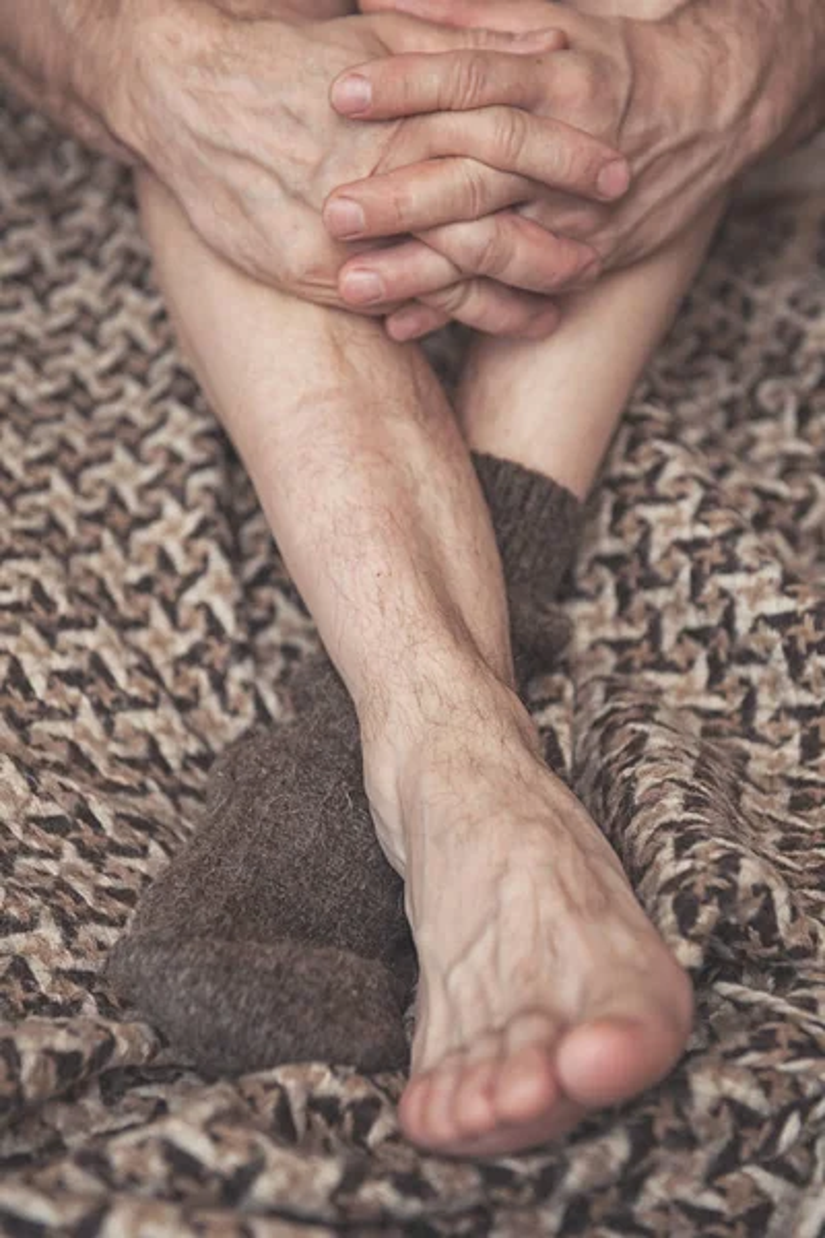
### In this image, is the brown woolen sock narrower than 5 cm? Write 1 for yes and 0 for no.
0

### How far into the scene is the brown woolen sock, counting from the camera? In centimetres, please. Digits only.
105.0

